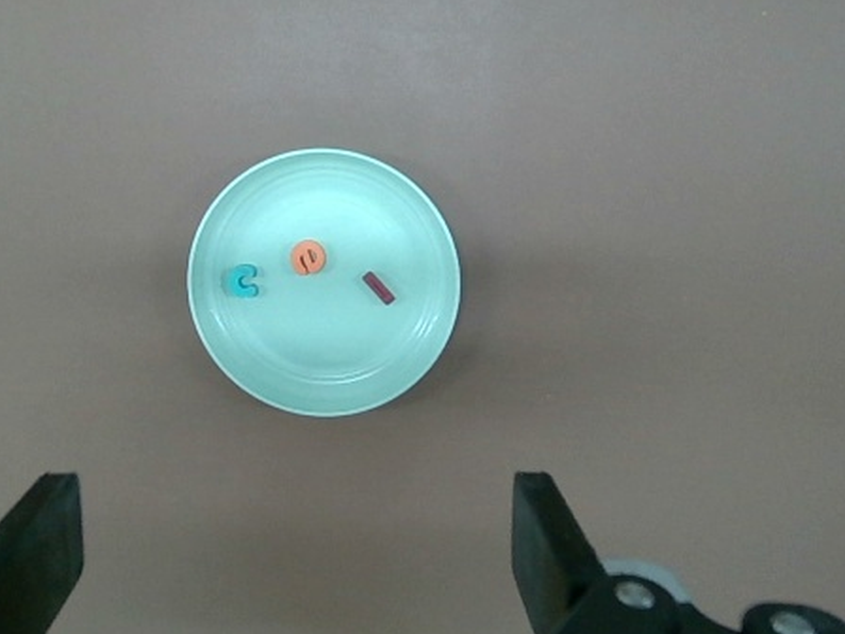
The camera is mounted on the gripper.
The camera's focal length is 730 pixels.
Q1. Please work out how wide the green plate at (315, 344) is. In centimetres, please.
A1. 20cm.

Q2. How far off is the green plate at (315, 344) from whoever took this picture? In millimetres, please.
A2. 554mm.

